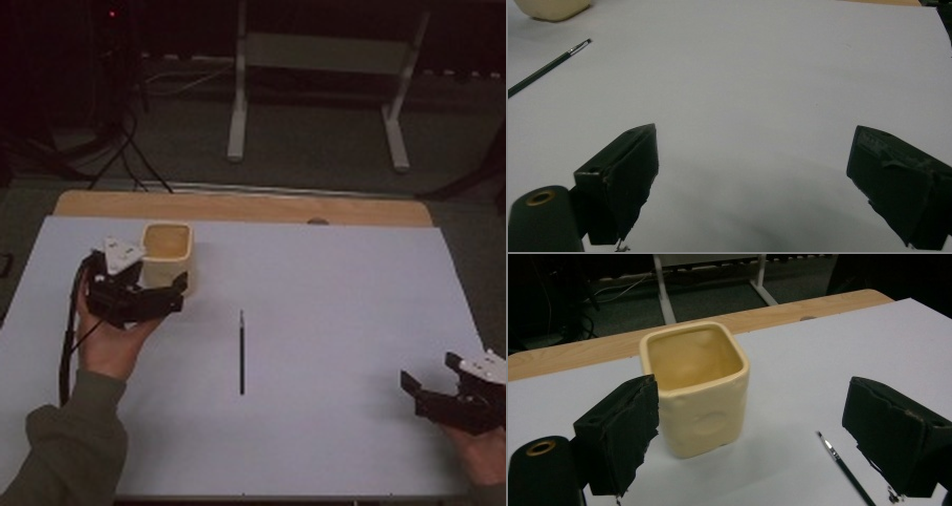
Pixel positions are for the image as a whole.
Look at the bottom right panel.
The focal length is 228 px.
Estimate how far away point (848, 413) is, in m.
0.092
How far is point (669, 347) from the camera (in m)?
0.225
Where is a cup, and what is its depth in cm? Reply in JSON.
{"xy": [696, 396], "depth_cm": 16.8}
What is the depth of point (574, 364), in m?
0.363
